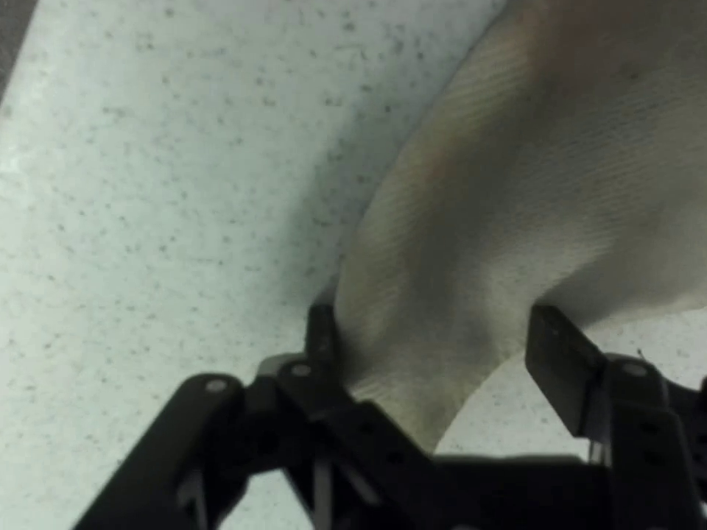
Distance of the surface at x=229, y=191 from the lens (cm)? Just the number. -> 14
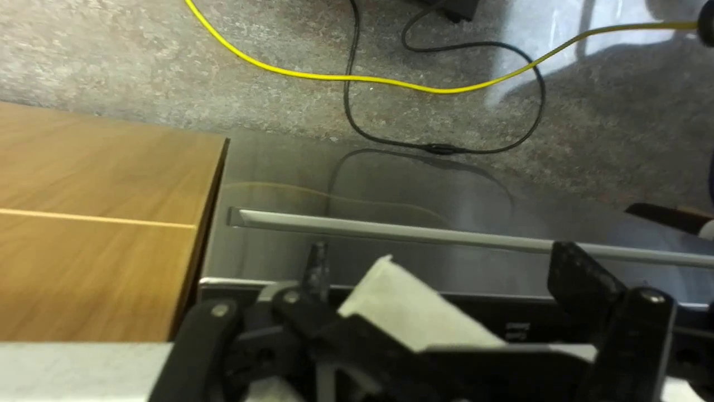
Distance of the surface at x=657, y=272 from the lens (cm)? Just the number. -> 31
